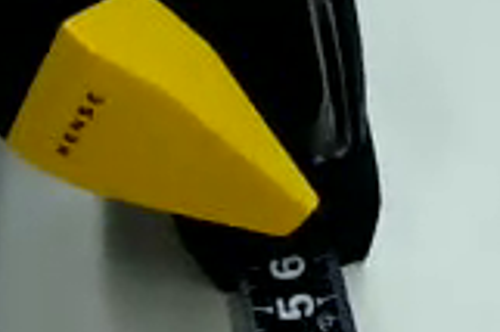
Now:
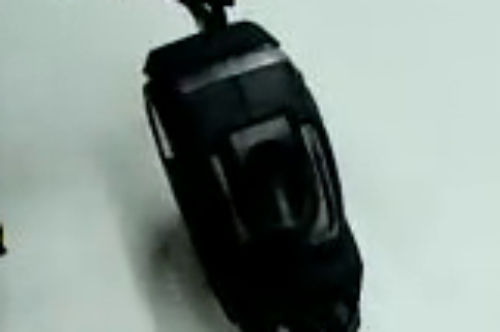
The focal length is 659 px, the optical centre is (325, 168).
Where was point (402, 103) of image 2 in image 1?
out of view
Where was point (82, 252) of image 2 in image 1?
hidden
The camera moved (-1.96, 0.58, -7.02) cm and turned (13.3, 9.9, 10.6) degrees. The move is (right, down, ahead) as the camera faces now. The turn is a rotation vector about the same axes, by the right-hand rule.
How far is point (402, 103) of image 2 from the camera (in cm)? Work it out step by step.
Match in image 1: out of view, so can't triangulate
Depth ~ 30.9 cm
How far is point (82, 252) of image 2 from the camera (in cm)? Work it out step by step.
Match in image 1: hidden, so can't triangulate
Depth ~ 25.0 cm
